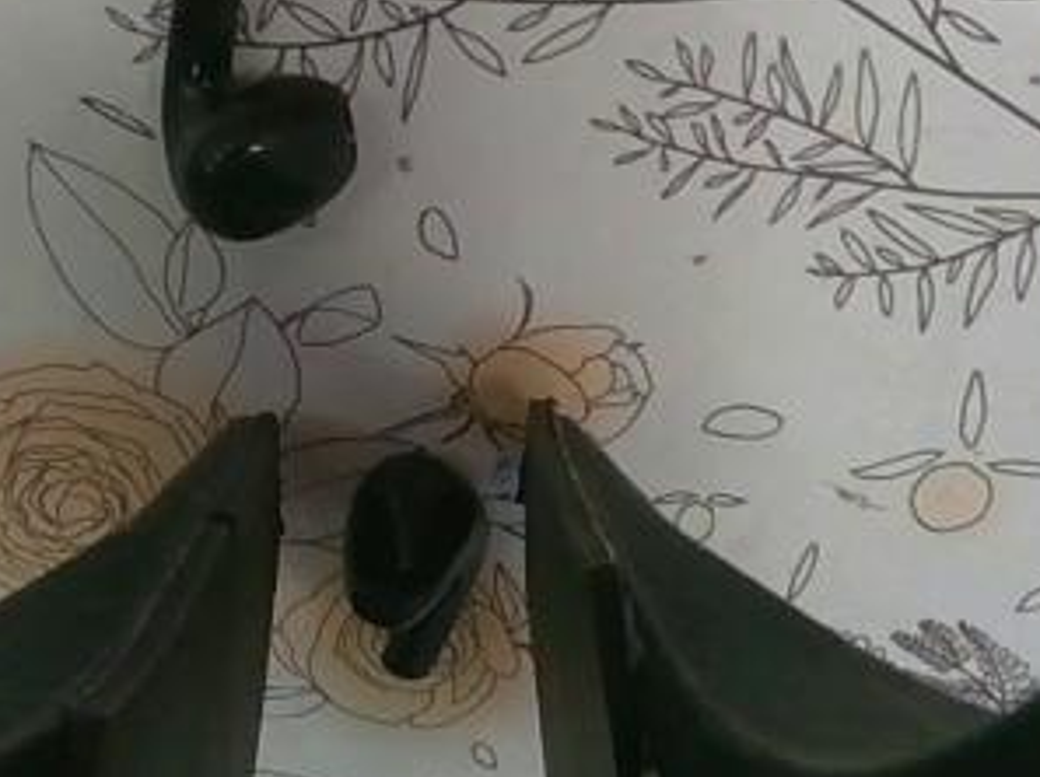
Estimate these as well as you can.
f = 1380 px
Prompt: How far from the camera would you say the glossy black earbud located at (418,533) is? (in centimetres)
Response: ~15.2 cm.

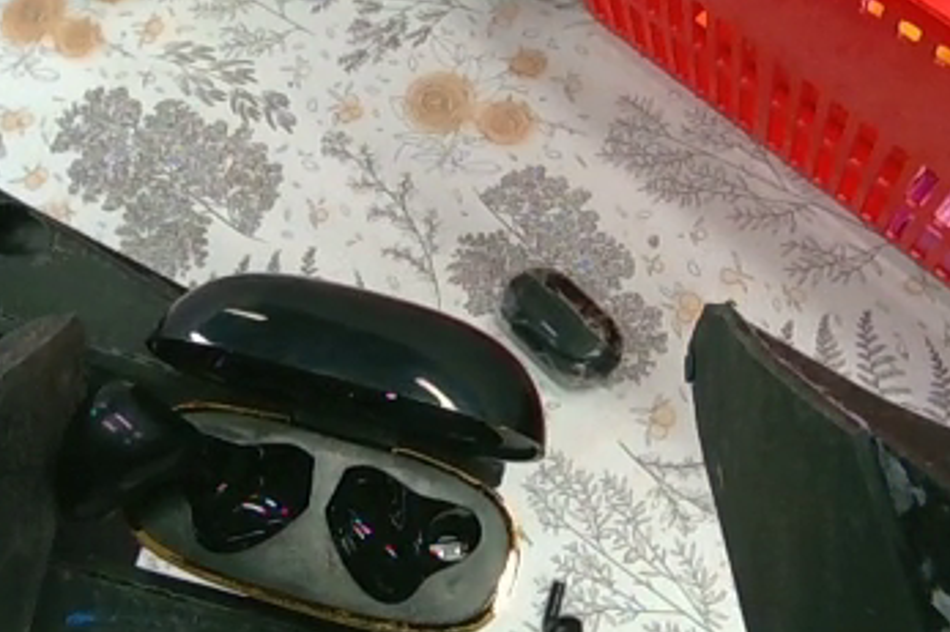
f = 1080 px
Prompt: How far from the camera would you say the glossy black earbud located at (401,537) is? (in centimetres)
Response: ~14.0 cm.

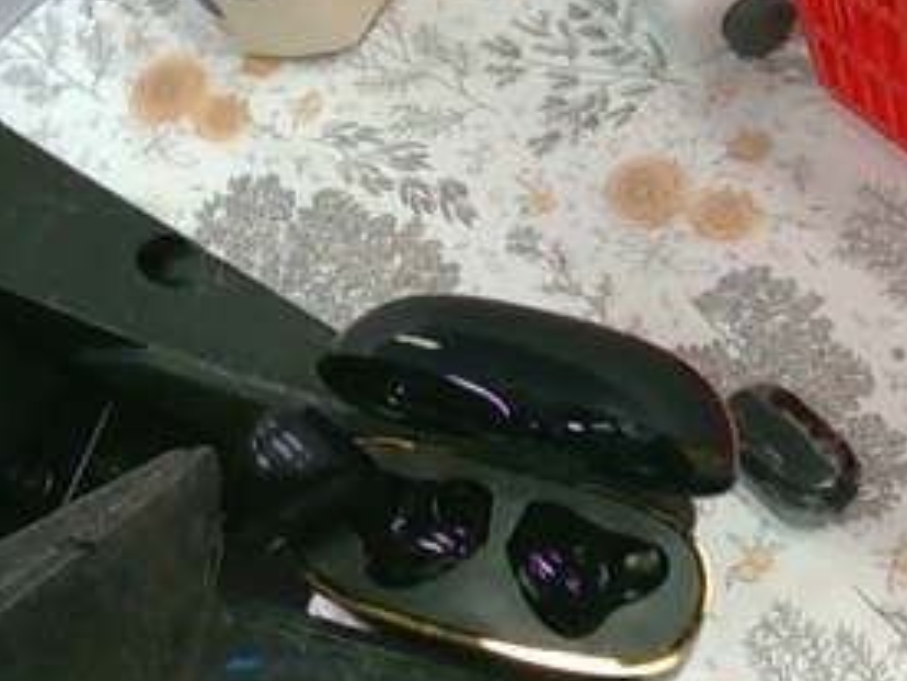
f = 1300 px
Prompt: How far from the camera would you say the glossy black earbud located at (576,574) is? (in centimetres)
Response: ~15.9 cm.

